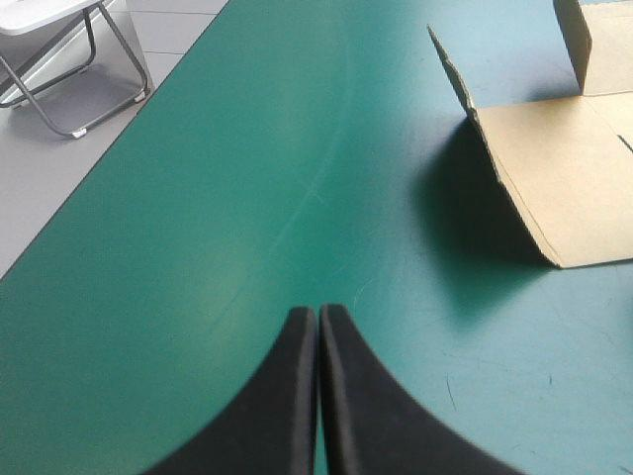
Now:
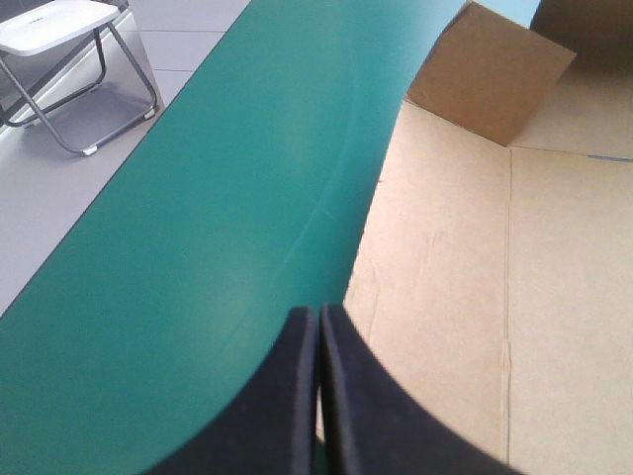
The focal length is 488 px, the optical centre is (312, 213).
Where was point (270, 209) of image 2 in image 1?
[261, 193]
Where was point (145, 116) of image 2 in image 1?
[135, 99]
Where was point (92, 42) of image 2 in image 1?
[81, 22]
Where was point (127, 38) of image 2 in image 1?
[117, 19]
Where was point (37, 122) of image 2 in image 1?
[24, 103]
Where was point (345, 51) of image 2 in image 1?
[338, 37]
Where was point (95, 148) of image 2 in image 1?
[84, 131]
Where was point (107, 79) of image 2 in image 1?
[97, 61]
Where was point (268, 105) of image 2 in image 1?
[260, 90]
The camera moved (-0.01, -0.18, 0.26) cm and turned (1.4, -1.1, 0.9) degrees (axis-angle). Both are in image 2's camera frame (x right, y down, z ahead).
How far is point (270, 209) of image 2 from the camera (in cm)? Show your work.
Match in image 1: (261, 193)
Lens distortion: small
Corrected for the turn = (261, 193) rotated by (-1.4, 1.1, -0.9) degrees = (270, 206)
Disparity in y = 206 − 209 = -3 px, too small to triangulate
Estimated depth ≈ 36.5 cm
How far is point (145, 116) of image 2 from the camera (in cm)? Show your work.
Match in image 1: (135, 99)
Lens distortion: small
Corrected for the turn = (135, 99) rotated by (-1.4, 1.1, -0.9) degrees = (145, 115)
Disparity in y = 115 − 116 = -1 px, too small to triangulate
Estimated depth ≈ 149.2 cm
